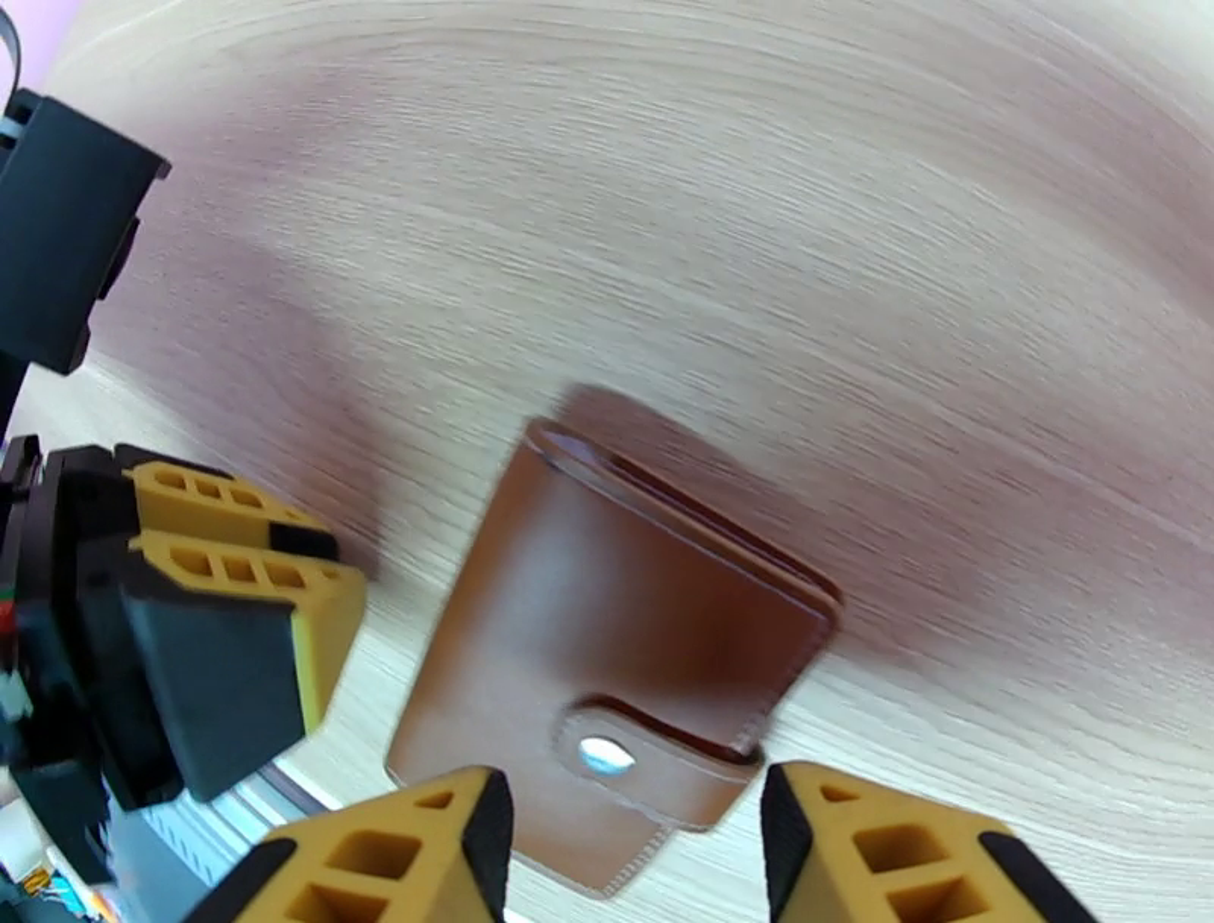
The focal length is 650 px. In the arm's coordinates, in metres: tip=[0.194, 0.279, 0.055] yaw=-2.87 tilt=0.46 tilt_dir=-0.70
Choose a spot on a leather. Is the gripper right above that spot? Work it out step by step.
Leather: at (613, 611)
Where the gripper would land: (691, 704)
Error right in the image ~ -0.016 m
Error up in the image ~ 0.019 m
Image right, in the arm's axes = (cos(yaw), sin(yaw)) = (cos(-2.87), sin(-2.87)) = (-0.963, -0.268)
Image up, in the arm's axes = (-sin(yaw), cos(yaw)) = (0.268, -0.963)
Move = error right * image right + error up * image up = -0.016 * (-0.963, -0.268) + 0.019 * (0.268, -0.963) = (0.021, -0.014) m
Goal = tip + move = (0.194, 0.279) + (0.021, -0.014) = (0.215, 0.265) m
Length of the move = sqrt(0.021**2 + (-0.014)**2) = 0.025 m
Lined up (within 0.02 m)? 0.025 >= 0.02, so no
